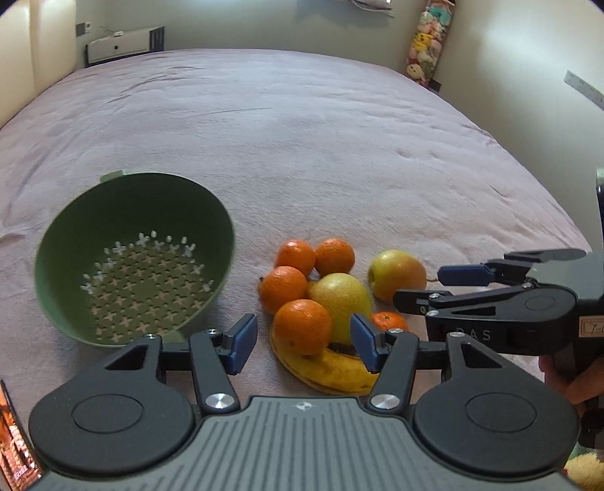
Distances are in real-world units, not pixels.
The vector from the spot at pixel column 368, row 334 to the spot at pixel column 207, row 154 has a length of 17.4 inches.
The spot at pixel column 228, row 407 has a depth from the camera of 2.4 inches.
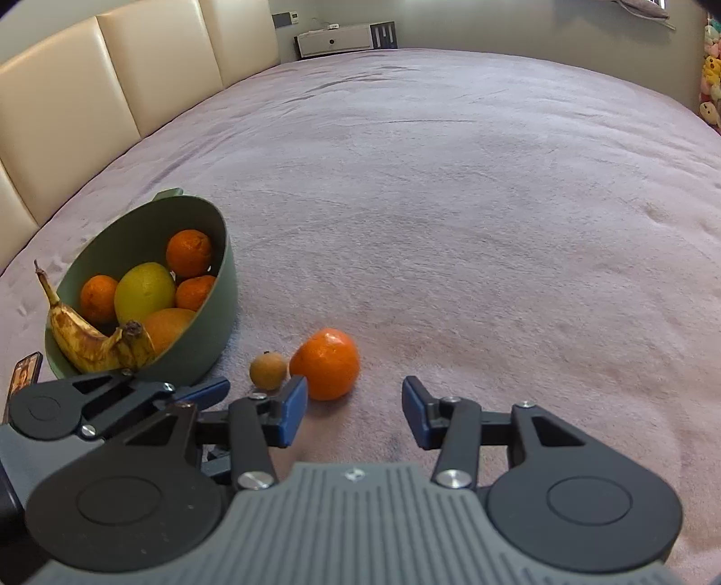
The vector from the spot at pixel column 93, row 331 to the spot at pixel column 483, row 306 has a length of 12.0 inches.
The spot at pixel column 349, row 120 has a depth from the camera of 21.9 inches.
